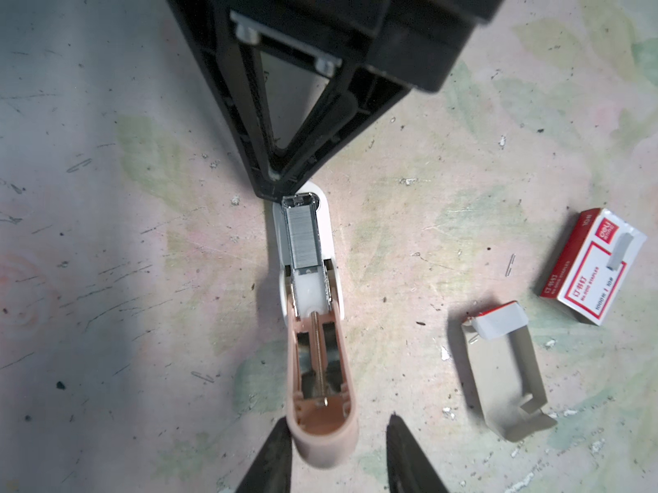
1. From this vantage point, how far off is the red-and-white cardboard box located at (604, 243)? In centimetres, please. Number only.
14.7
